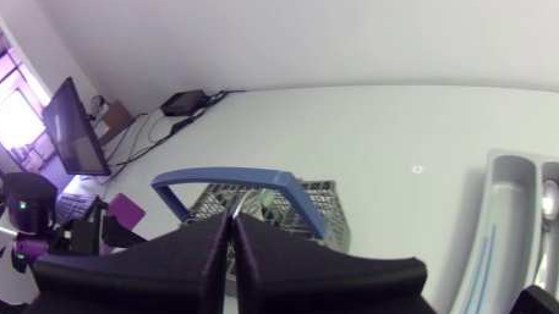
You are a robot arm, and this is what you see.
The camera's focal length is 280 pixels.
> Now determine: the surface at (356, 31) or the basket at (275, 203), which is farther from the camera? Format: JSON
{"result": "surface at (356, 31)"}
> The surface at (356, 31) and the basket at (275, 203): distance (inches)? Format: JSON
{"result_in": 18.8}
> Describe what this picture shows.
A robot gripper is over a white table that holds a grey basket with a blue handle, a tray of utensils, and a computer screen and keyboard off to the left.
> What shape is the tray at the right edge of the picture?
It is long with rounded corners.
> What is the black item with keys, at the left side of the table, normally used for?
It is used for typing on a computer.
